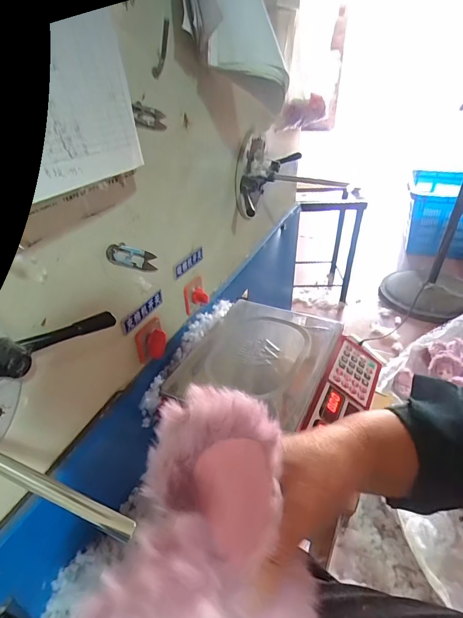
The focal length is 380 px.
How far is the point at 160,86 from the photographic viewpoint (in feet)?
1.673

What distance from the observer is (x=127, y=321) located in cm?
56.7

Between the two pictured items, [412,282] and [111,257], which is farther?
[412,282]

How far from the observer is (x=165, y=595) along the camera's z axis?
11.4 centimetres

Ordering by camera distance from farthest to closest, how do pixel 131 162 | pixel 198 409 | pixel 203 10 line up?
pixel 203 10 > pixel 131 162 > pixel 198 409

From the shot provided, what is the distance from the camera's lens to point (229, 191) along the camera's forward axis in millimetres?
799

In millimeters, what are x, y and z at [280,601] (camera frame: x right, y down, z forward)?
(25, 151, 196)

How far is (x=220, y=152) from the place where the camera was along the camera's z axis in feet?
2.374

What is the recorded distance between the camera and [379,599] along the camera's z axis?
14.37 inches

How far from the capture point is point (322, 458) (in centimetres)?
22.8

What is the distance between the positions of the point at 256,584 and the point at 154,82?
54.8cm

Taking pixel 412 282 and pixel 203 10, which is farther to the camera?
pixel 412 282

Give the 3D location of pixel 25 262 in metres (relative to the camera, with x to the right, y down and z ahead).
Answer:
(-0.209, -0.047, 0.384)

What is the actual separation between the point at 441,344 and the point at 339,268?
67.0 cm

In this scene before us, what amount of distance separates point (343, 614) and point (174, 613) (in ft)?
1.051

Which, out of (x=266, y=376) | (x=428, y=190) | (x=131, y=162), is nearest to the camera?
(x=131, y=162)

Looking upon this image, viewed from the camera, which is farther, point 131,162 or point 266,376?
point 266,376

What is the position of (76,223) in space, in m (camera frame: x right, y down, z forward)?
(-0.178, -0.098, 0.436)

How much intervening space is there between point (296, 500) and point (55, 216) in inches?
14.29

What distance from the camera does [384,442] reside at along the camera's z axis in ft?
0.827

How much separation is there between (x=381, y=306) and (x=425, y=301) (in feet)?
0.599

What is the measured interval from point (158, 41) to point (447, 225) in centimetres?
181.1

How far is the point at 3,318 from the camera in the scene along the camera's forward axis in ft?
1.251
